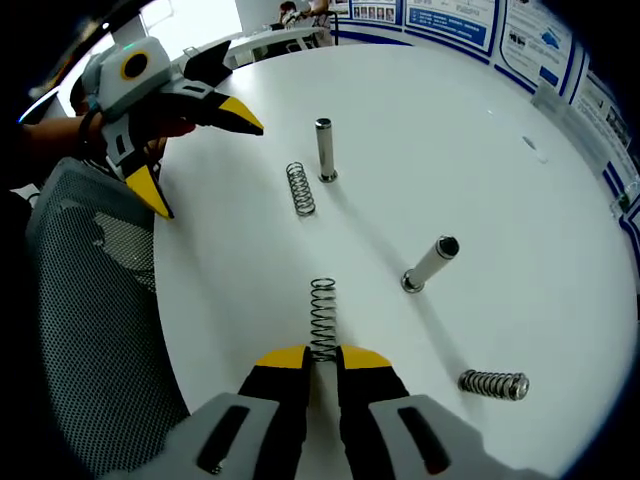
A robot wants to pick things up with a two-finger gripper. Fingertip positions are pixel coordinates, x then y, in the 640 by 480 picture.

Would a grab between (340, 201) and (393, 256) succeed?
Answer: No

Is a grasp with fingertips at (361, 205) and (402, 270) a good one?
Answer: No

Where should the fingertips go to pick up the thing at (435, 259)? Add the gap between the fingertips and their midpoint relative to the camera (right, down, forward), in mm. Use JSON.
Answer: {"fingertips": [[395, 232], [455, 308]], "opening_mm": 57, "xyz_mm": [58, 12, 109]}

